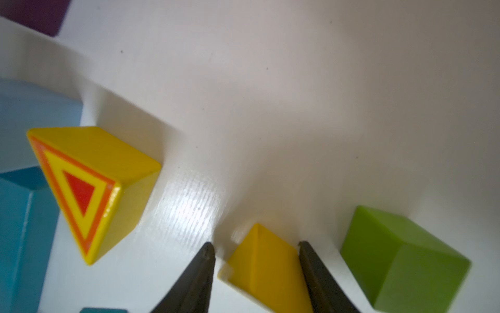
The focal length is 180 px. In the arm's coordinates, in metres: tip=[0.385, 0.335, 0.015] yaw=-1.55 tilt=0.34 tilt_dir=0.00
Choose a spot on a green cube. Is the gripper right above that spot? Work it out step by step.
Green cube: at (400, 260)
Going straight down, the gripper lands at: (254, 245)
Error right in the image ≈ 0.059 m
Error up in the image ≈ 0.013 m, ignoring height (the point only appears below the landing spot because of the viewpoint)
Image right, in the arm's axes = (cos(yaw), sin(yaw)) = (cos(-1.55), sin(-1.55)) = (0.021, -1.000)
Image up, in the arm's axes = (-sin(yaw), cos(yaw)) = (1.000, 0.021)
Move = error right × image right + error up × image up = 0.059 × (0.021, -1.000) + 0.013 × (1.000, 0.021) = (0.014, -0.059) m
Target = tip + move = (0.385, 0.335) + (0.014, -0.059) = (0.399, 0.276) m
Distance to move = √(0.014² + (-0.059)²) = 0.061 m
Lined up (within 0.02 m)? 0.061 ≥ 0.02, so no
